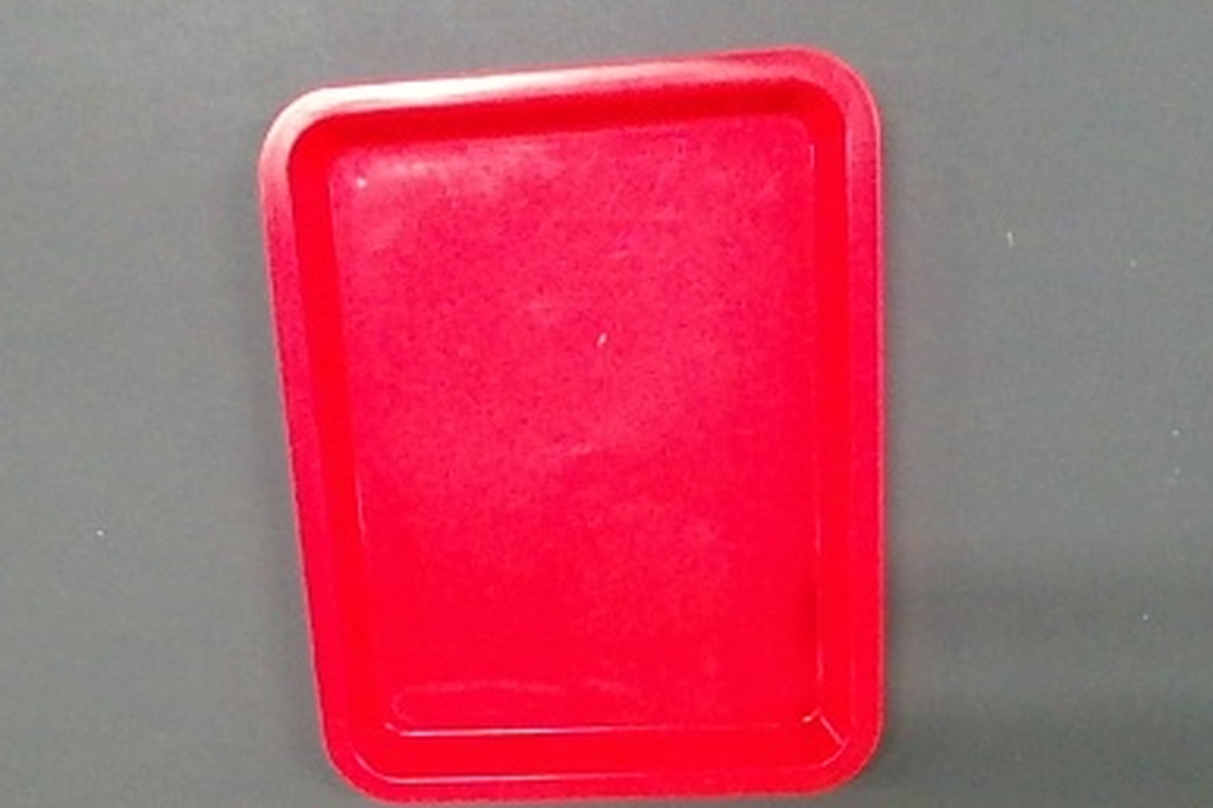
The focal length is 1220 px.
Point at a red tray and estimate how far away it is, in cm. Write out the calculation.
Position in the image: (579, 429)
Endpoints: (567, 70), (592, 796)
Size in pixels = √((592 − 567)² + (796 − 70)²) = 726 px
Actual size ≈ 33.5 cm
Depth = focal length × actual size ÷ size in pixels = 1220 × 33.5 ÷ 726 = 56.3 cm
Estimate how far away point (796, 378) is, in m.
0.555
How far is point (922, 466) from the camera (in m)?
0.560
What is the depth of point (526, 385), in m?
0.568
